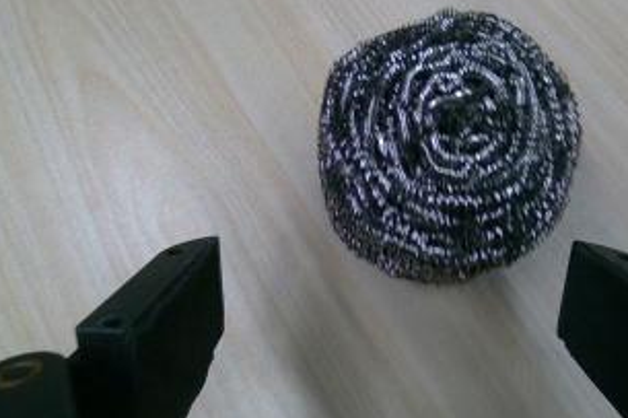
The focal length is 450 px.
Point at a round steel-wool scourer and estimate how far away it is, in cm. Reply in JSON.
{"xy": [449, 134], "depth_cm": 9.1}
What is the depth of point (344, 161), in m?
0.10
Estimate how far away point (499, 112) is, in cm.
9.1
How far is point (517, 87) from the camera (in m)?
0.09
